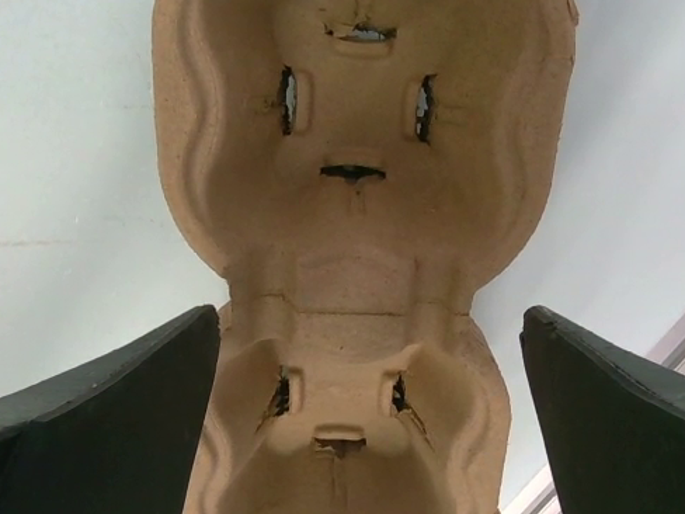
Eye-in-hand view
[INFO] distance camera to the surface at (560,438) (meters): 0.117
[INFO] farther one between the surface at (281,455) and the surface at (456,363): surface at (281,455)
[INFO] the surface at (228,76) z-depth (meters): 0.143
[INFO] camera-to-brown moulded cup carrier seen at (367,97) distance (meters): 0.175
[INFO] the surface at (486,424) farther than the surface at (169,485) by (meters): 0.052
